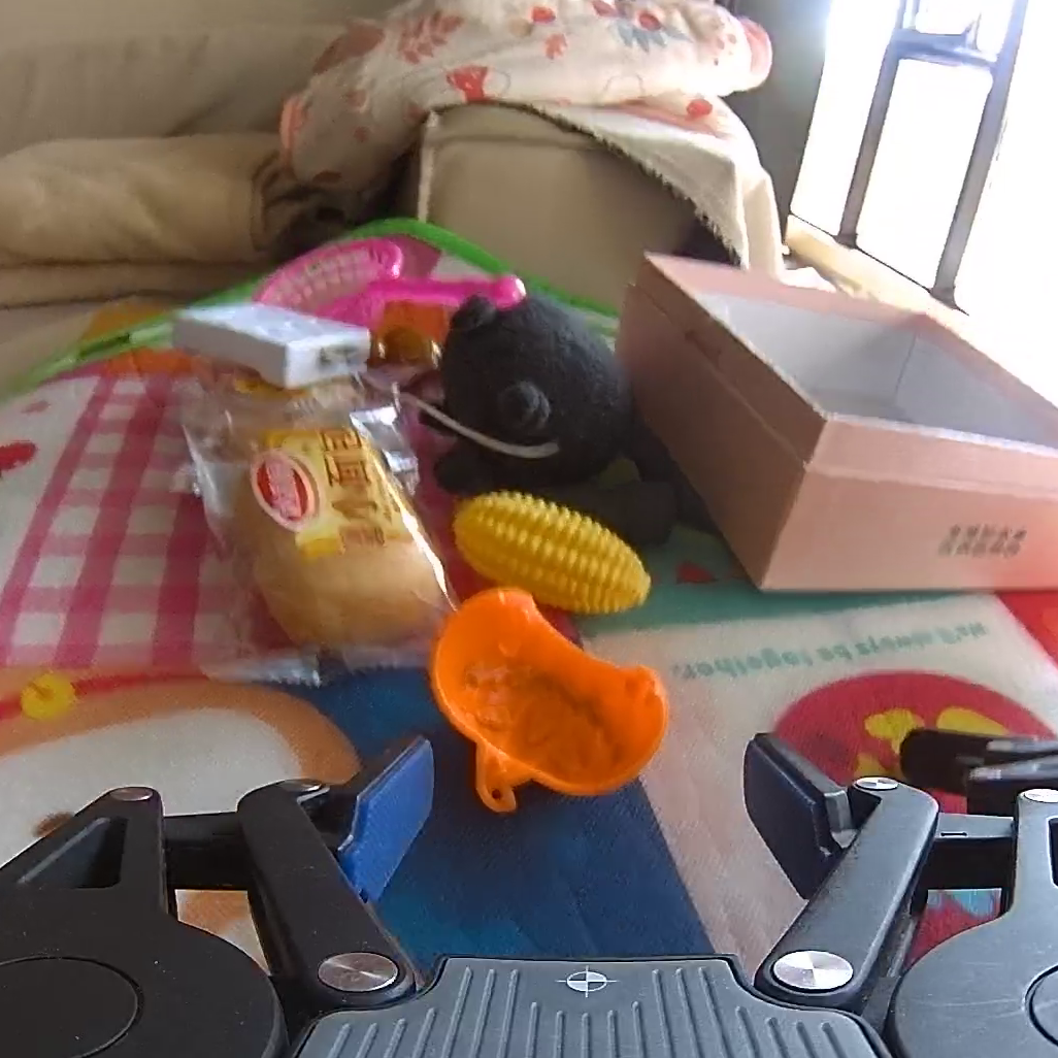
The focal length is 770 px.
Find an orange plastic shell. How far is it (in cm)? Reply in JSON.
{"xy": [550, 716], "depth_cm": 19.6}
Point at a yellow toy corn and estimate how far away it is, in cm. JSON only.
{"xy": [527, 543], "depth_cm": 23.8}
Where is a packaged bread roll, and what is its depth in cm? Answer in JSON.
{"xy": [343, 566], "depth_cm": 20.2}
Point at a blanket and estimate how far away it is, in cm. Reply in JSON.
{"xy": [635, 73], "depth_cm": 49.7}
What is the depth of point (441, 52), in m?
0.480
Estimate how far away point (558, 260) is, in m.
0.495
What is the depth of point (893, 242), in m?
2.834
